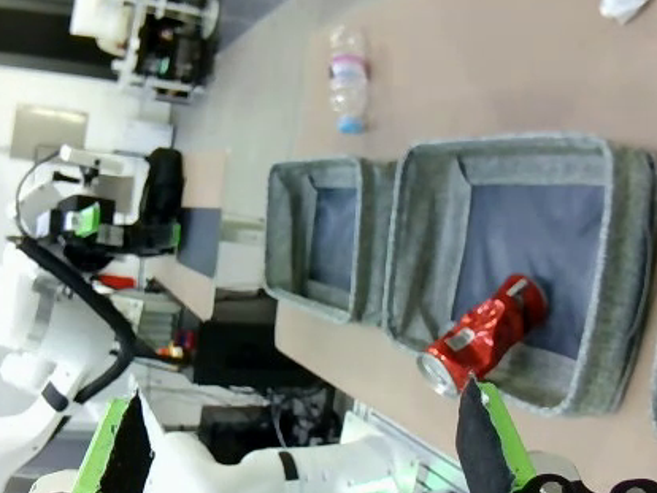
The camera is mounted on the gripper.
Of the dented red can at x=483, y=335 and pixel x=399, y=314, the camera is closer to the dented red can at x=483, y=335.
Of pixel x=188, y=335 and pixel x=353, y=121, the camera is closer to pixel x=353, y=121.
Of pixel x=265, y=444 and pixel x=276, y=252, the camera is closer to pixel x=276, y=252.
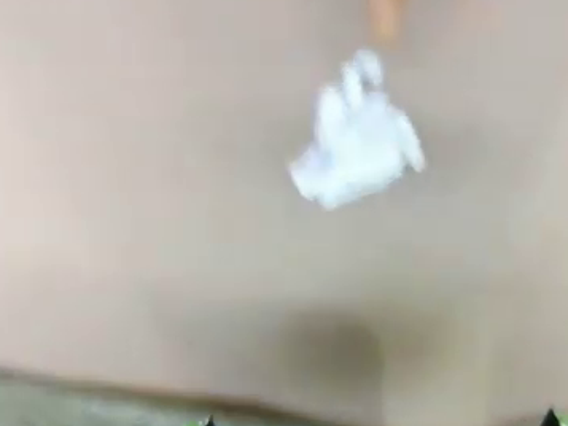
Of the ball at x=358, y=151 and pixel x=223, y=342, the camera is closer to the ball at x=358, y=151.
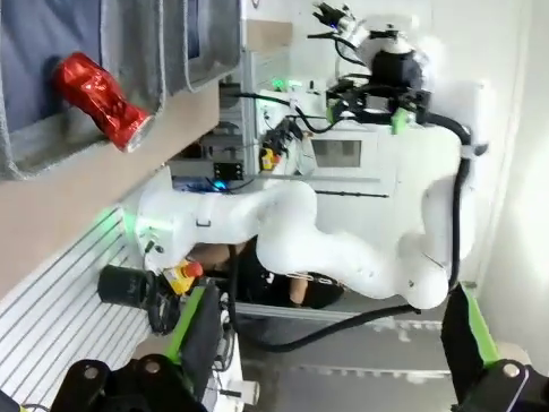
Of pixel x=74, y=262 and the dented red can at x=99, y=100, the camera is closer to the dented red can at x=99, y=100.
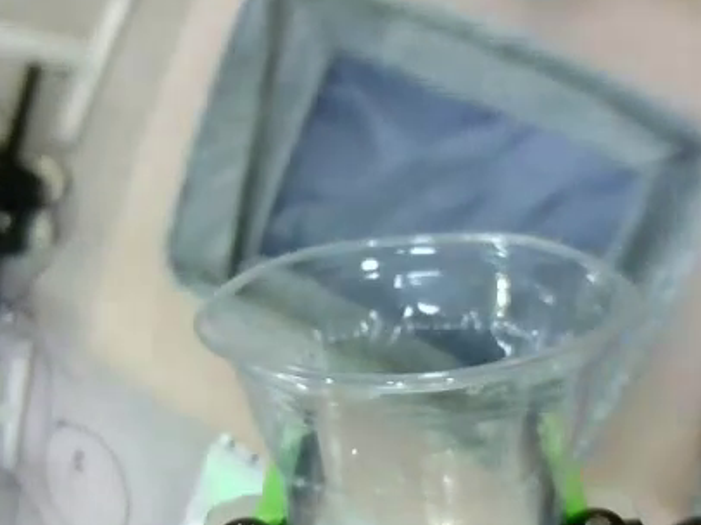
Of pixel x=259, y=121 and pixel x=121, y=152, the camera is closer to pixel x=259, y=121.
